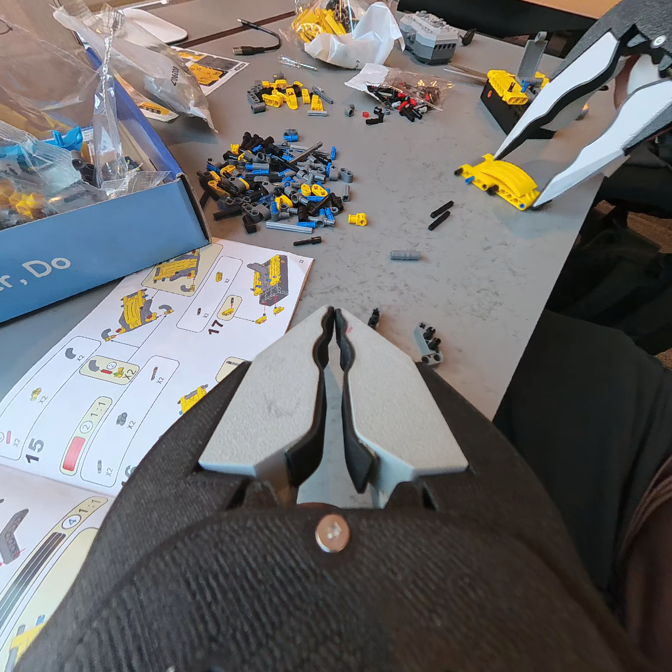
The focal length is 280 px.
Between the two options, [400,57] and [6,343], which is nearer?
[6,343]

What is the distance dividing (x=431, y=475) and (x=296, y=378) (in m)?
0.05

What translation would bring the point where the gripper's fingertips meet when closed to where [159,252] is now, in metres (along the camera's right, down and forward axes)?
(-0.128, -0.045, 0.052)

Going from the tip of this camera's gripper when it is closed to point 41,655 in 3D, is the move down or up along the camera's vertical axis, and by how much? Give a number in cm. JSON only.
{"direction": "down", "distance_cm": 6.1}

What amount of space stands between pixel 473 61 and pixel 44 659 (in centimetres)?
70.1

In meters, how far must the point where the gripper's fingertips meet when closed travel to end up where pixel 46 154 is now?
0.24

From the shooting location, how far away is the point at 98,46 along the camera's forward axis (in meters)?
0.23

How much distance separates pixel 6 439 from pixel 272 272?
171 millimetres

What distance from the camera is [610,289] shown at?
63.8 cm

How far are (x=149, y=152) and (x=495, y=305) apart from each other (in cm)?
29.7

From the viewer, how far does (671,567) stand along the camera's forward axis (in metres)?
0.19

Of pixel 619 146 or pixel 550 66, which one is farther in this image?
pixel 550 66

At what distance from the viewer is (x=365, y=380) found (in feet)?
0.29

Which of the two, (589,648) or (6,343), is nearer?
(589,648)

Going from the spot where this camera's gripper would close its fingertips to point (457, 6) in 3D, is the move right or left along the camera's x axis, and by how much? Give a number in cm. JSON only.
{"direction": "right", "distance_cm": 23.2}

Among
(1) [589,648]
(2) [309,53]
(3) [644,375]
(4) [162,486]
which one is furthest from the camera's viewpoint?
(2) [309,53]

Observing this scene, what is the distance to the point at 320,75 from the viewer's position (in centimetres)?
39.8

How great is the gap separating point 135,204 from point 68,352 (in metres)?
0.10

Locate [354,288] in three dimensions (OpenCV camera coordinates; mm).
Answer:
(14, -36, 215)

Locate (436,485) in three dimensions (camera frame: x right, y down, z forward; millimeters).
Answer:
(22, 32, 61)

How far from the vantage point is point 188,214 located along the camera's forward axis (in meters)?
0.20

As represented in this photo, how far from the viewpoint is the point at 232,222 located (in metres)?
0.24

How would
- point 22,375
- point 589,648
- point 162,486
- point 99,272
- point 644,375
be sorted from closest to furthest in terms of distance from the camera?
point 589,648 < point 162,486 < point 22,375 < point 99,272 < point 644,375

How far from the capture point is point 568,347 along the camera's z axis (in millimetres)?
293

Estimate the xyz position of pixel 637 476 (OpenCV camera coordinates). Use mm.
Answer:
(258, 120, 241)

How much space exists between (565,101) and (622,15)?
0.170 feet

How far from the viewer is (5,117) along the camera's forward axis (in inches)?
7.47
